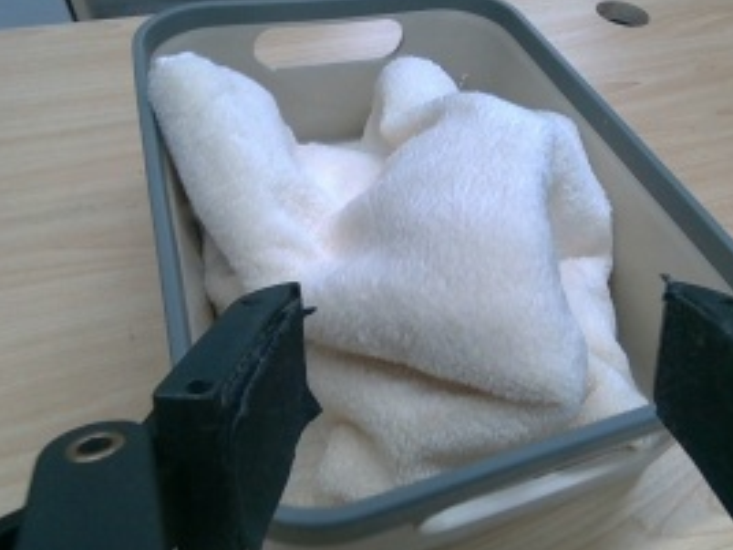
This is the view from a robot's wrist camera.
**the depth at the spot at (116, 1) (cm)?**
~168.9 centimetres

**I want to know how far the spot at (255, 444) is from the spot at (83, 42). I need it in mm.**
~453 millimetres

